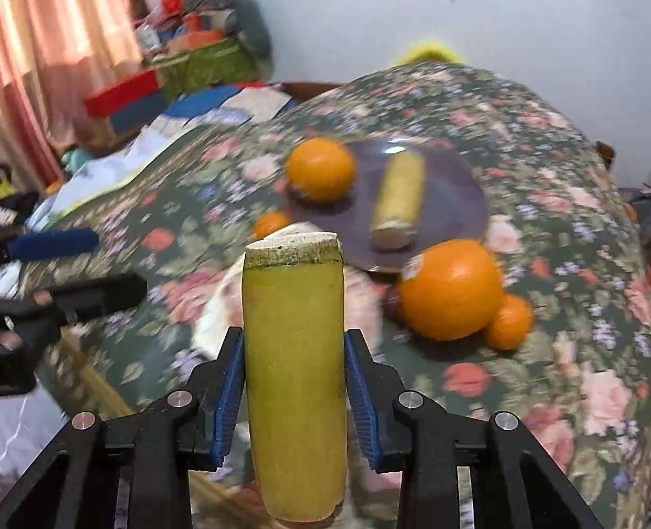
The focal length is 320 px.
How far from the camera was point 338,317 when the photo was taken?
0.104 m

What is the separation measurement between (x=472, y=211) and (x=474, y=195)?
24mm

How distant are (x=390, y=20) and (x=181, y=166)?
1.347 m

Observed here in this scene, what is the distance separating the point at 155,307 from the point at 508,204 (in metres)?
0.334

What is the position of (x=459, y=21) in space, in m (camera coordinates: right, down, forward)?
(0.615, -1.030, 1.025)

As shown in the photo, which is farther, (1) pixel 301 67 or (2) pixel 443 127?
(1) pixel 301 67

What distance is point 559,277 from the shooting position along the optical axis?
0.762 ft

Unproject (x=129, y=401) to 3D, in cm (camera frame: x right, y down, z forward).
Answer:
(-12.1, 8.8, 16.4)

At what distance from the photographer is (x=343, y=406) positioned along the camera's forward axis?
0.348 feet

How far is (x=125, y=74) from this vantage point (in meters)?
1.278

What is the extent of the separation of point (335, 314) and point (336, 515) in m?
0.109

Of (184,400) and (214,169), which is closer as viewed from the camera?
(184,400)

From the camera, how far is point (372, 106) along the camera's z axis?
53.0cm

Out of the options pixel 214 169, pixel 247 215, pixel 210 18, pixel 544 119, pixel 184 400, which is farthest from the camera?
pixel 210 18

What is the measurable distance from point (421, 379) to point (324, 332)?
110 millimetres

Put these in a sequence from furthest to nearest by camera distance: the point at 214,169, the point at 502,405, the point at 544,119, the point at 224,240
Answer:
the point at 544,119 > the point at 214,169 > the point at 224,240 > the point at 502,405

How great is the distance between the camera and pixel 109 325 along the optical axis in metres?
0.199

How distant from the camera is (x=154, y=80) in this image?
932 millimetres

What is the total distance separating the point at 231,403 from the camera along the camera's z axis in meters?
0.083

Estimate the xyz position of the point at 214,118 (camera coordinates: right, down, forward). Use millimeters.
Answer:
(-341, -462, 913)

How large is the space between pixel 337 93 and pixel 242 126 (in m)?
0.324

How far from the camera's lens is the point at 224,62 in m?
1.374

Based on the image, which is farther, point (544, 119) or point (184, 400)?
point (544, 119)
